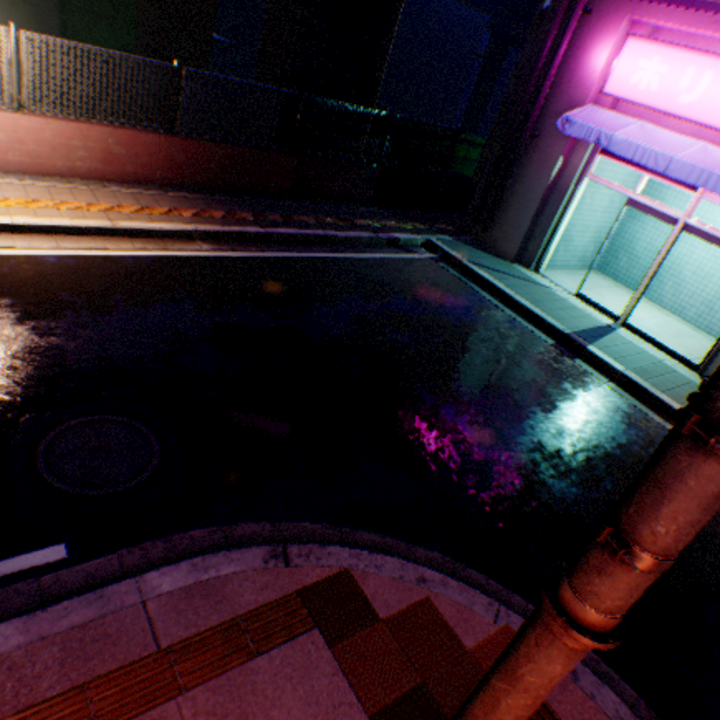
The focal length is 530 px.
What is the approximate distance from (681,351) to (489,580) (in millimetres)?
8667

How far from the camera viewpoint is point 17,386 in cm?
540

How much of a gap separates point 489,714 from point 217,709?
6.82 ft

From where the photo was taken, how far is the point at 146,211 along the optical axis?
9.38 meters

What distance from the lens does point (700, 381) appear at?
31.8 ft

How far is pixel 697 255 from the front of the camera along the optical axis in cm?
1276

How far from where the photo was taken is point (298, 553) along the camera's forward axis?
446 centimetres

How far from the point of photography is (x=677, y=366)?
34.3 ft

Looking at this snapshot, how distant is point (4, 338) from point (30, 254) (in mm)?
2176

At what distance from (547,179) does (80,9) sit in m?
17.8

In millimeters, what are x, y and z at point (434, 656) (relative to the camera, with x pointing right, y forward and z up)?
(565, 4045, -2231)

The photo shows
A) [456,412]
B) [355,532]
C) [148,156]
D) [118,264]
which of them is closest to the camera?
[355,532]

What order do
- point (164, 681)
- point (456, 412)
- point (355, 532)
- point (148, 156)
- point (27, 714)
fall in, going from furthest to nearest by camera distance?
point (148, 156)
point (456, 412)
point (355, 532)
point (164, 681)
point (27, 714)

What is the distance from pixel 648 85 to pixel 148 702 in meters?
12.3

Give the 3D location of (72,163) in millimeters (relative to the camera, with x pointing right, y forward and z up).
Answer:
(-5137, 9413, 3534)

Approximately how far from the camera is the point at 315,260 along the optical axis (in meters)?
10.3

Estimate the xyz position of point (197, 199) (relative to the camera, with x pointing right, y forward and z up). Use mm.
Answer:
(-3260, 10612, 3251)

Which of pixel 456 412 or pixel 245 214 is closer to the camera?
pixel 456 412

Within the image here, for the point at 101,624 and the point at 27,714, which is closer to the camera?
the point at 27,714

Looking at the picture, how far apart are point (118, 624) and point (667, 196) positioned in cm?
1456

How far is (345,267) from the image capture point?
10.4m

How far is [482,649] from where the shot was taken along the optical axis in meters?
4.20

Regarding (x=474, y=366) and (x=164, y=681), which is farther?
(x=474, y=366)
